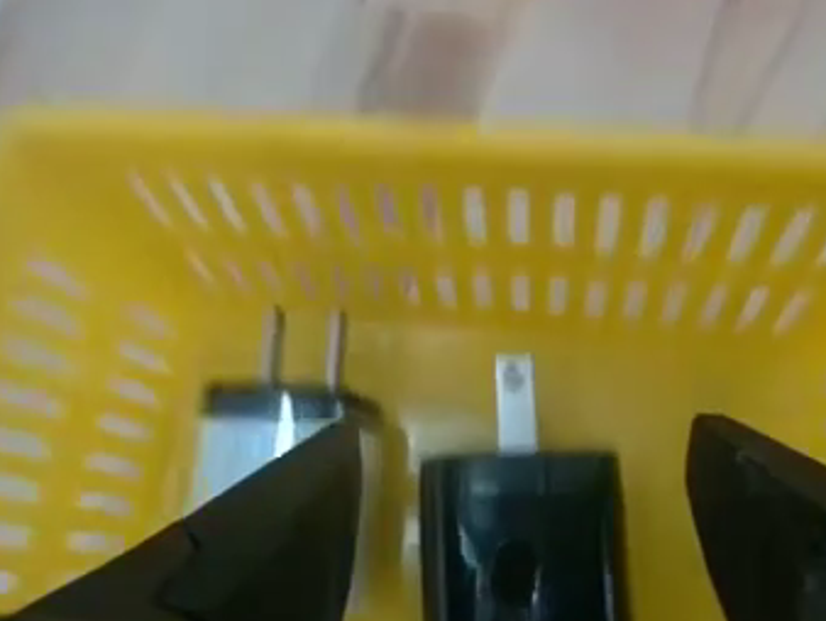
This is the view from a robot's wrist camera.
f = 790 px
> Shift the hand to face the yellow bin at (x=45, y=238): how much over and up or down? Answer in cm.
7.9 left, then 2.3 up
> Shift the hand to face the black charger at (x=519, y=583): how much over and up or down? Answer in cm.
0.2 left, then 2.1 down
> Which side of the fingers is the silver plug at (x=274, y=414) on, and how far over? Answer in cm.
4.0 left
> What's the along-axis gap between the gripper tips and the silver plug at (x=274, y=414)? Answer in cm. Leave out the unit.
1.8
> Tell me whether the jaws would still fall short of the yellow bin at (x=45, y=238) once pushed 1.6 cm along their axis. (yes/no)
yes
